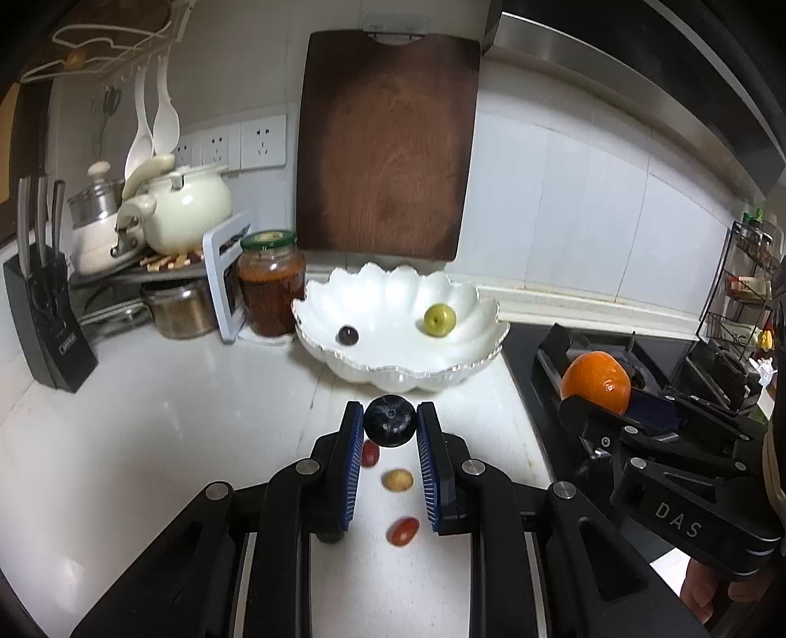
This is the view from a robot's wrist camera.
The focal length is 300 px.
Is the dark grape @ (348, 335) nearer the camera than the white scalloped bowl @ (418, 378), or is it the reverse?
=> white scalloped bowl
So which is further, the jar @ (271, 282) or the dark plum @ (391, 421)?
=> jar
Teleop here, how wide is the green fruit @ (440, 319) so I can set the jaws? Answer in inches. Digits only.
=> 1.8
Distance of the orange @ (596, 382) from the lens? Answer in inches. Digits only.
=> 5.2
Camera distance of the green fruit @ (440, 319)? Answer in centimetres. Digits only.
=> 42.5
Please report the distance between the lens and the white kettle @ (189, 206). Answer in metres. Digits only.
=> 0.331
